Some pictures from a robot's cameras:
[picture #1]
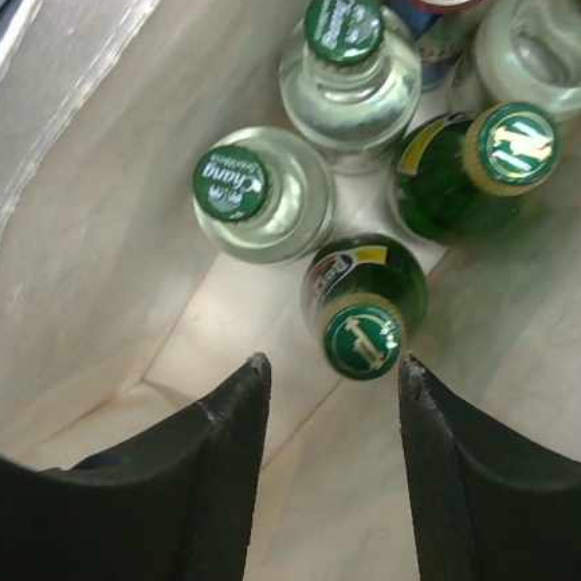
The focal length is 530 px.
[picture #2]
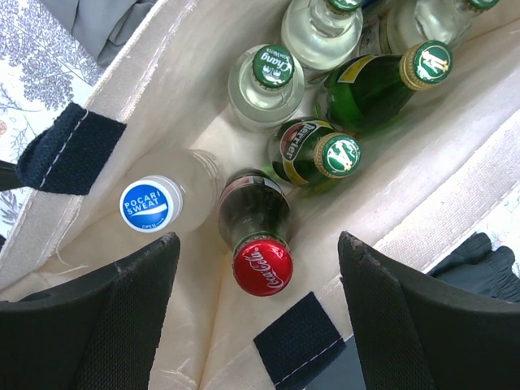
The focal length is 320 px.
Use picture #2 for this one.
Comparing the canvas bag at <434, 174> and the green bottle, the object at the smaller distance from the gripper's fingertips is the canvas bag.
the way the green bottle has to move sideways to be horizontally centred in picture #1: left.
